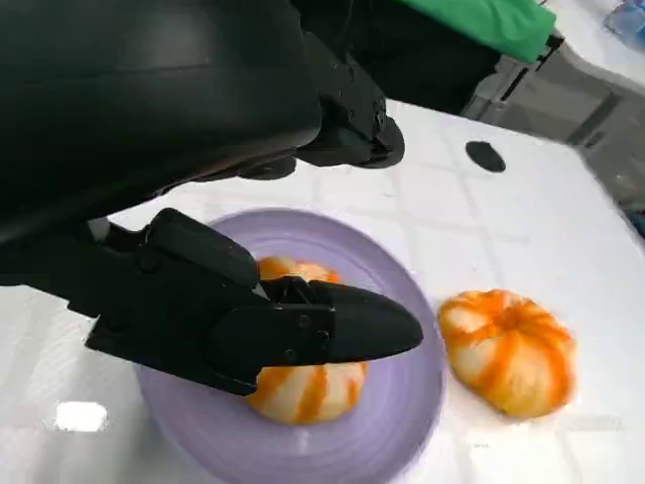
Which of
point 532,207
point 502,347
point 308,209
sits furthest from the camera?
point 532,207

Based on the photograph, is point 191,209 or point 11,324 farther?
point 191,209

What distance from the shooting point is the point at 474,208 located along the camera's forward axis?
0.435 metres

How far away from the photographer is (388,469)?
8.50 inches

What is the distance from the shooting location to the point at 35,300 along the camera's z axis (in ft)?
0.771

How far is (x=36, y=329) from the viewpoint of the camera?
0.226 meters

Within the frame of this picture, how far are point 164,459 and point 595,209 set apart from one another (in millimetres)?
562

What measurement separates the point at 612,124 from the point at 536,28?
0.415 m

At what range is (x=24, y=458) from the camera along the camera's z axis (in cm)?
19.1

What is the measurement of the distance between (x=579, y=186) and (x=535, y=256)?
0.208 m

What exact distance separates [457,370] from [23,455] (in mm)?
261

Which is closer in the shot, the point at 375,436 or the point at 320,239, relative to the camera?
the point at 375,436

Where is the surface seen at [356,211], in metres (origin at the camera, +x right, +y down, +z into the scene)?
(0.026, -0.030, 0.371)

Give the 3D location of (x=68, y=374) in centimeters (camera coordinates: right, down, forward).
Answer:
(-14.4, 7.3, 21.8)

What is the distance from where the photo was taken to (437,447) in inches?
10.17

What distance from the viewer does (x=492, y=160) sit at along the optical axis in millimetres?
508

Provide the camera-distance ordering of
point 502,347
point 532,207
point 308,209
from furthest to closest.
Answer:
point 532,207, point 308,209, point 502,347

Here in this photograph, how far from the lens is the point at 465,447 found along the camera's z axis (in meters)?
0.264

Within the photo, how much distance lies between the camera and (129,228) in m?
0.285

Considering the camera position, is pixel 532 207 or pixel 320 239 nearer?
pixel 320 239

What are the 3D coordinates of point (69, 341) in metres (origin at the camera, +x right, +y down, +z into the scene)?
(-0.150, 0.057, 0.228)

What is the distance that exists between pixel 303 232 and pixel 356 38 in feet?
1.501

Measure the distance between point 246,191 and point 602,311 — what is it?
1.211 ft
